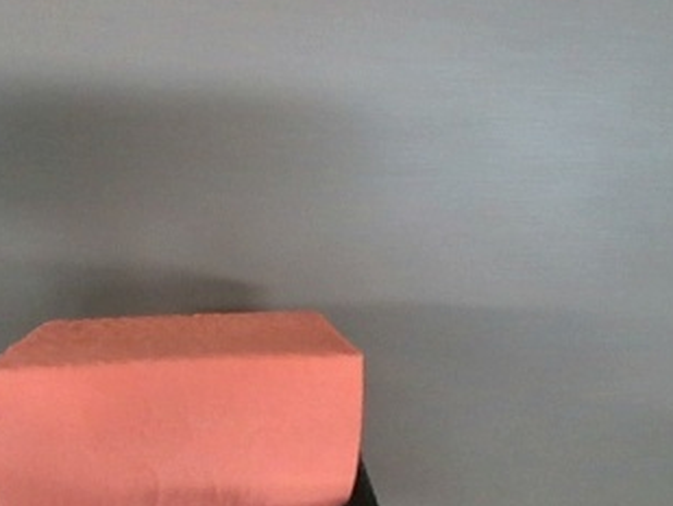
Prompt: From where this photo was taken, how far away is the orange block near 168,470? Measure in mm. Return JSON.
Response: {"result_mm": 144}

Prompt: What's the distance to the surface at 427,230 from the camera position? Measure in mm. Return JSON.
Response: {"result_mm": 217}

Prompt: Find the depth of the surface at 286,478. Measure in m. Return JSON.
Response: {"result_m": 0.15}

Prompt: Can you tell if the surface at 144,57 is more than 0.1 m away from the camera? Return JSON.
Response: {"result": true}

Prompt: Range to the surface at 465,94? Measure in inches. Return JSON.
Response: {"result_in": 8}

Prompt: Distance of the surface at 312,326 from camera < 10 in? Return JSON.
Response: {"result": true}

